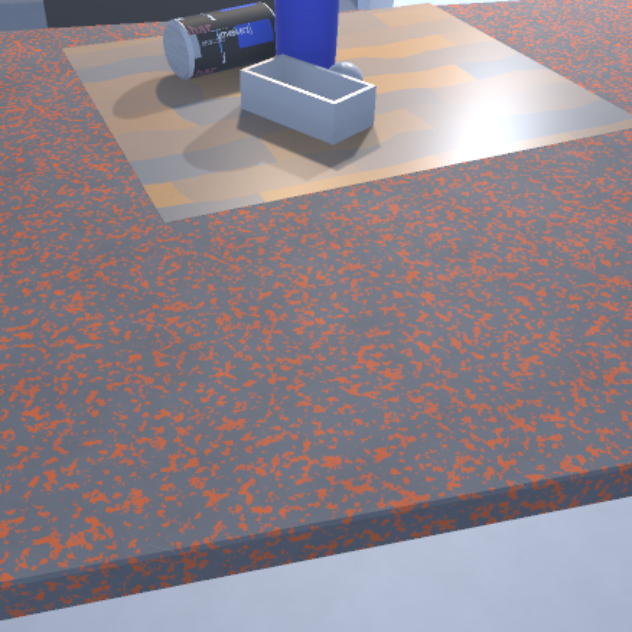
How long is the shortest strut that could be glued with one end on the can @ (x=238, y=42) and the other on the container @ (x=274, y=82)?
About 63 millimetres.
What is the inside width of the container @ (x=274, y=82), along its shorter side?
About 54 millimetres.
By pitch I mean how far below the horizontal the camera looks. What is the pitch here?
About 37 degrees.
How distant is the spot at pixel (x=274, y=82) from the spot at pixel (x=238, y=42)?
About 131 millimetres.
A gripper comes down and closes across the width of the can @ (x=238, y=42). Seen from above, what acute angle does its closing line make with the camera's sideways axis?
About 52 degrees.
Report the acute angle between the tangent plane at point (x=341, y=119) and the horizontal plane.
About 90 degrees.
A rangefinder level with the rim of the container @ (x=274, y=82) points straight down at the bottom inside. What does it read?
About 37 millimetres.
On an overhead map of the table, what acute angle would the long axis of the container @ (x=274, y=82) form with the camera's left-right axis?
About 41 degrees.
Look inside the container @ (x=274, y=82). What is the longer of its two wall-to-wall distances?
About 118 millimetres.
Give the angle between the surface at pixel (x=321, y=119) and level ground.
About 90 degrees.
